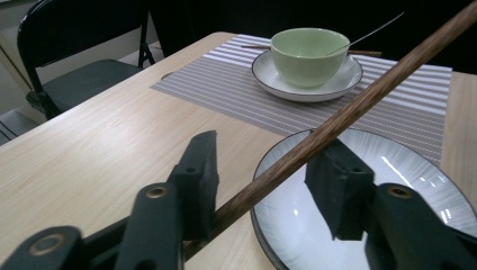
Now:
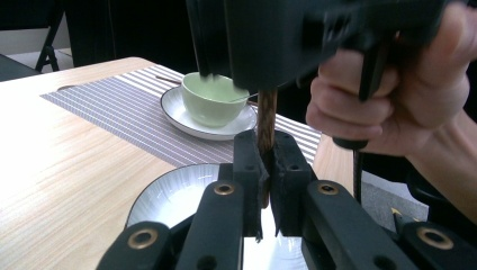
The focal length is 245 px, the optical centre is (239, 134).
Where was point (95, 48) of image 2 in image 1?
[177, 35]
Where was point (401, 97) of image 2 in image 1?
out of view
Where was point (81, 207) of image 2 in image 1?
hidden
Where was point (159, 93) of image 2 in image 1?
[247, 63]
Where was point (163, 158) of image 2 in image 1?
[267, 128]
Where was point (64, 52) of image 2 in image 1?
[154, 46]
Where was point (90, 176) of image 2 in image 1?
hidden
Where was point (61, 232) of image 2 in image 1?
hidden
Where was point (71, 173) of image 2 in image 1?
hidden
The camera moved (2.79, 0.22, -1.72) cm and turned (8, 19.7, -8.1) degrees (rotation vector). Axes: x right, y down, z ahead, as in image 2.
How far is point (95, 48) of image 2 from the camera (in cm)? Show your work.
Same point in image 1: (177, 35)
Lens distortion: small
Corrected for the turn = (177, 35) rotated by (-8, -19.7, 8.1) degrees = (96, 47)
Parallax in x = 96 − 95 = 1 px, too small to triangulate
Depth by eye ≈ 140.0 cm
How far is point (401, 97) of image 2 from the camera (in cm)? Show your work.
Same point in image 1: out of view, so can't triangulate
Depth by eye ≈ 14.7 cm
